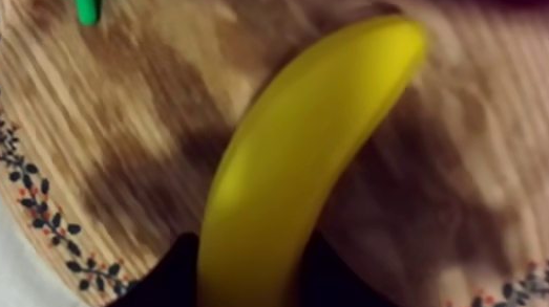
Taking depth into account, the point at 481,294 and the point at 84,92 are 17.4 cm apart.
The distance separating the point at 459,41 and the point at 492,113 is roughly 2.7 cm.
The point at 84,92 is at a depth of 14.7 cm.
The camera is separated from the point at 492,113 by 12.3 cm.
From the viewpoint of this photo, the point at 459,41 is 12.0 cm away.
